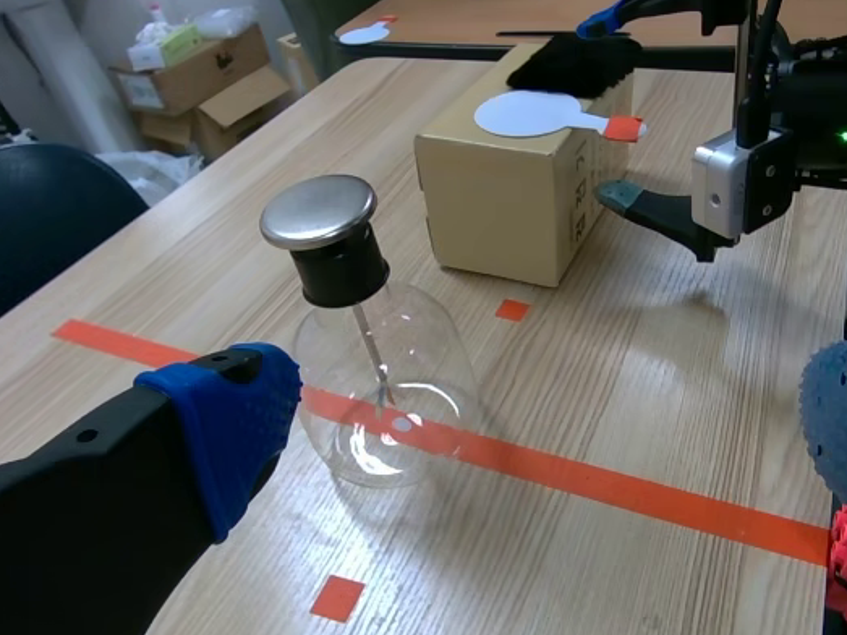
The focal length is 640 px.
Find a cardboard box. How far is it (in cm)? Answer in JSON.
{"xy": [515, 209], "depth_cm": 41.6}
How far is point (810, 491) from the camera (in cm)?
31.5
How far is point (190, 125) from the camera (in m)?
2.070
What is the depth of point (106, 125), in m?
2.092
